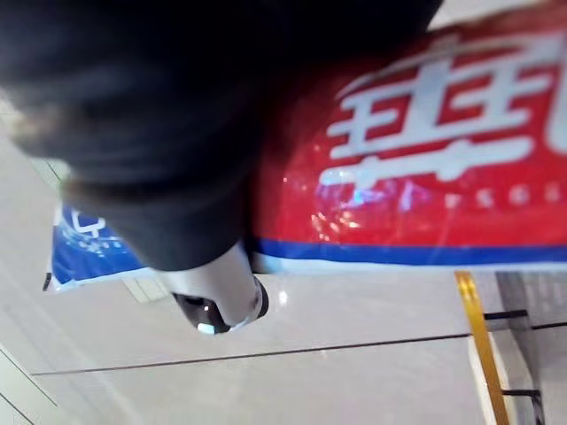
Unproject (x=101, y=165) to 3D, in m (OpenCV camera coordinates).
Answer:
(-0.041, -0.014, 0.064)

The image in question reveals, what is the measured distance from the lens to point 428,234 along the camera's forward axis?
6.5cm

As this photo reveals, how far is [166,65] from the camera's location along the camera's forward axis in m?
0.048

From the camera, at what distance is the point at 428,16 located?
68mm

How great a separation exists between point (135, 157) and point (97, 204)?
0.079 feet

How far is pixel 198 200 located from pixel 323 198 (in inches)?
1.33

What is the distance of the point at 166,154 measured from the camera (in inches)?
2.39

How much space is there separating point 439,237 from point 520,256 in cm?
1.6

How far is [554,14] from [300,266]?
0.273ft

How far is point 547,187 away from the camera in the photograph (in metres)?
0.053

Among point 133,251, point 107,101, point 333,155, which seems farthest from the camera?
point 133,251

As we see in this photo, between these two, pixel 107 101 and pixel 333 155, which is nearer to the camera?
pixel 107 101

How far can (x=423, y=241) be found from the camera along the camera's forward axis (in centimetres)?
6.6

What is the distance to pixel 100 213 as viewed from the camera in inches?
2.99

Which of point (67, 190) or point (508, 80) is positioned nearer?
point (508, 80)

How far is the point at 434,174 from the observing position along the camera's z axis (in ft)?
0.201

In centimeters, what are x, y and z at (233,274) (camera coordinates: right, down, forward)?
(-1.6, 1.9, 10.0)

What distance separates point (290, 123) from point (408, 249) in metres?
0.047

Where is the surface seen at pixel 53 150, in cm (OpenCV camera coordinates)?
(-5.2, -1.7, 6.3)

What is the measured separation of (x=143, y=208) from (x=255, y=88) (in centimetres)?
4.3

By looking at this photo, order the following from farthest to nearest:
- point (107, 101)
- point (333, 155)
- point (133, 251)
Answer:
point (133, 251) > point (333, 155) > point (107, 101)

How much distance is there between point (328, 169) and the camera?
72mm
